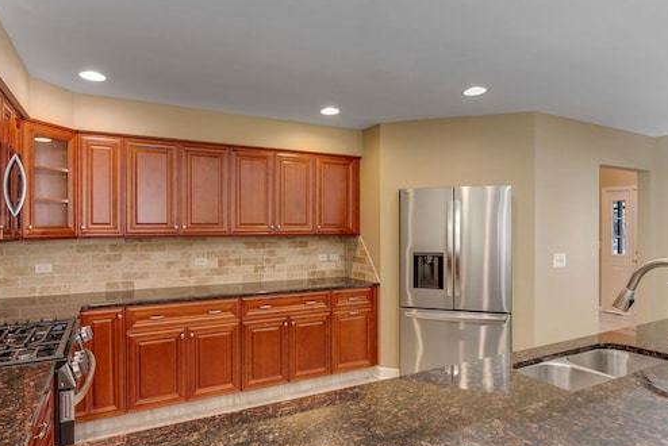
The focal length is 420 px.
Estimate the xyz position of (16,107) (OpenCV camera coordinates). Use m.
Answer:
(-1.99, -0.72, 2.55)

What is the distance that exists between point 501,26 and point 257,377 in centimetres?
300

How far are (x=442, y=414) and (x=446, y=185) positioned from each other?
3247 millimetres

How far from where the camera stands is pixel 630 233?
6770 mm

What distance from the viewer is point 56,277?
3.19 meters

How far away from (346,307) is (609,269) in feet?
17.1

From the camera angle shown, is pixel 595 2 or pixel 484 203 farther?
pixel 484 203

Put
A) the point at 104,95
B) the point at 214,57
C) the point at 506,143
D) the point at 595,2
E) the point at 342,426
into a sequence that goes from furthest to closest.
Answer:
1. the point at 506,143
2. the point at 104,95
3. the point at 214,57
4. the point at 595,2
5. the point at 342,426

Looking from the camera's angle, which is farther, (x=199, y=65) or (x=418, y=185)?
(x=418, y=185)

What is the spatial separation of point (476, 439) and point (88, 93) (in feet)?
11.5

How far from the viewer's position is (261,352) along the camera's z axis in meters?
3.49

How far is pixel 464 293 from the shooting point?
12.5ft

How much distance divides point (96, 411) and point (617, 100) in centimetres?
465

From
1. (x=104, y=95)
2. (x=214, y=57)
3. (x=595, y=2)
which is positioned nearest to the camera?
(x=595, y=2)

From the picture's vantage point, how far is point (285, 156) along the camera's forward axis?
403cm

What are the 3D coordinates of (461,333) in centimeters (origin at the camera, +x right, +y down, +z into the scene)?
(112, 97, 378)

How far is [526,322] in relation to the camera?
12.6ft

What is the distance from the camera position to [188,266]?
3.75 meters

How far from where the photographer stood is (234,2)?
199cm

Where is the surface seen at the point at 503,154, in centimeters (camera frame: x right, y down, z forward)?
(151, -61, 391)

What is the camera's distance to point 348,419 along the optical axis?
0.93 m

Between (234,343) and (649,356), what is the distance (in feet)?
8.74

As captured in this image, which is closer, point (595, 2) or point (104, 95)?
point (595, 2)
